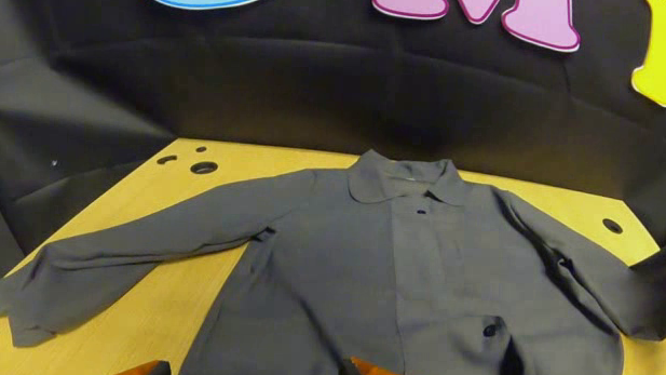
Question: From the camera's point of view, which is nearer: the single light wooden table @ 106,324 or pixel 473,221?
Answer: The single light wooden table @ 106,324

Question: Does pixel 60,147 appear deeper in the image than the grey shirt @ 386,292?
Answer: Yes

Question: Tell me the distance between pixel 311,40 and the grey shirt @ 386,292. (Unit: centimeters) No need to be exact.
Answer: 43cm

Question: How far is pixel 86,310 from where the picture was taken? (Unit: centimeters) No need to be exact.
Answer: 29cm

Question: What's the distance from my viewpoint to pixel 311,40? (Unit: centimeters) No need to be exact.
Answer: 52cm

